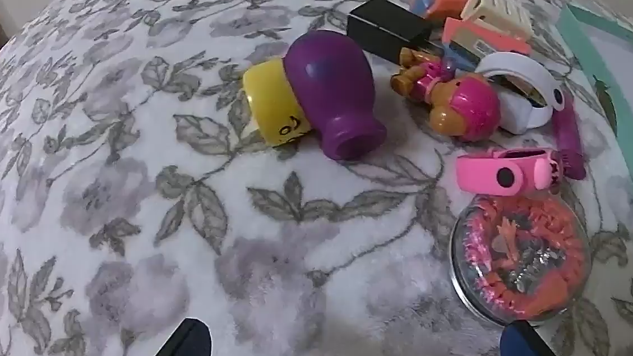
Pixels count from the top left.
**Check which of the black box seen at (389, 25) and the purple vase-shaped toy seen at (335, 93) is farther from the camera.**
The black box.

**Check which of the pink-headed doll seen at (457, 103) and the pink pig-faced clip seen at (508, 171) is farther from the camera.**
The pink-headed doll.

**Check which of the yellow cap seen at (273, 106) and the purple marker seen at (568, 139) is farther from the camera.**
The purple marker.

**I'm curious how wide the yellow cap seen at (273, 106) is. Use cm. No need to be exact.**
Approximately 2 centimetres.

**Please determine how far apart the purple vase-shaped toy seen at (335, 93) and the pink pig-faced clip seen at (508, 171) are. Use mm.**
Approximately 85 millimetres.

